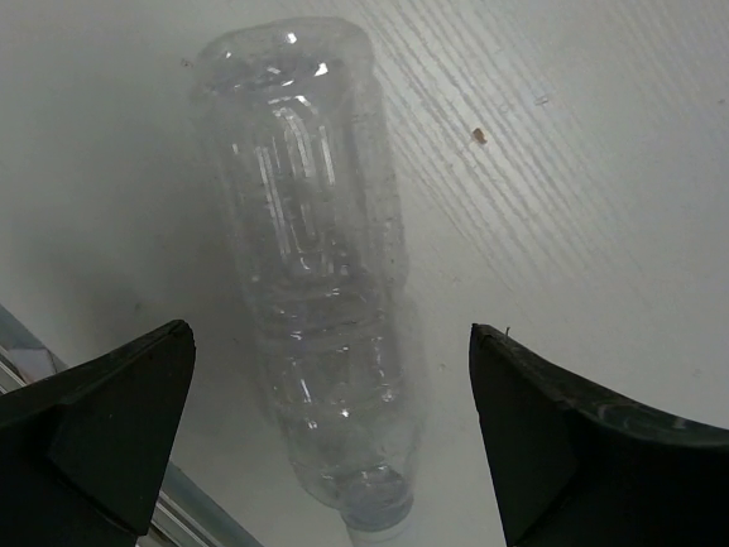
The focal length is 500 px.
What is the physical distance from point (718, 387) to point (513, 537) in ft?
0.64

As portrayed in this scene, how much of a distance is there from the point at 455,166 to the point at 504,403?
0.12 meters

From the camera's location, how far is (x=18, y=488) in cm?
7.1

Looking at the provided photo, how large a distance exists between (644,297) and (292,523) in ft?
0.67

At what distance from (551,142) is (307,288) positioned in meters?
0.12

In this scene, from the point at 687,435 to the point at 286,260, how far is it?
16.6 centimetres

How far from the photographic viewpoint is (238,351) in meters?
0.22

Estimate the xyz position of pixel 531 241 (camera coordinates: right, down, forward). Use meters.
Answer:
(0.073, -0.014, 0.218)

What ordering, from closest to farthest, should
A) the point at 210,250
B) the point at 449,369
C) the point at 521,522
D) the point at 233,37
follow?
the point at 521,522, the point at 233,37, the point at 210,250, the point at 449,369

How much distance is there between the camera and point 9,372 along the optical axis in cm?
22.2

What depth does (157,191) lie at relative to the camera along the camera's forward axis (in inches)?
7.97

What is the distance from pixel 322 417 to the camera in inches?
9.13

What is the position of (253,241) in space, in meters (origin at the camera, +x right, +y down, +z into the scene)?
(-0.047, -0.013, 0.210)

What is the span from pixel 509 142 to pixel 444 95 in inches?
1.32

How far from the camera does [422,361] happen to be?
0.23 meters

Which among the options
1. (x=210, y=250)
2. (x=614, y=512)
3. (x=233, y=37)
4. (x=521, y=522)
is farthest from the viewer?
(x=210, y=250)

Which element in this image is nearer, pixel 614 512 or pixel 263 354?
pixel 614 512

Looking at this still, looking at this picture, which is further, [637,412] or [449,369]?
[449,369]

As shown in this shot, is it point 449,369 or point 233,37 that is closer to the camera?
point 233,37

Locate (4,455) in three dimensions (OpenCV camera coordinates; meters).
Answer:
(-0.051, 0.026, 0.068)

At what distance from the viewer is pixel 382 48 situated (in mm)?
194

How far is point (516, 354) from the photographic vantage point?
115 millimetres

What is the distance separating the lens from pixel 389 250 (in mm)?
215
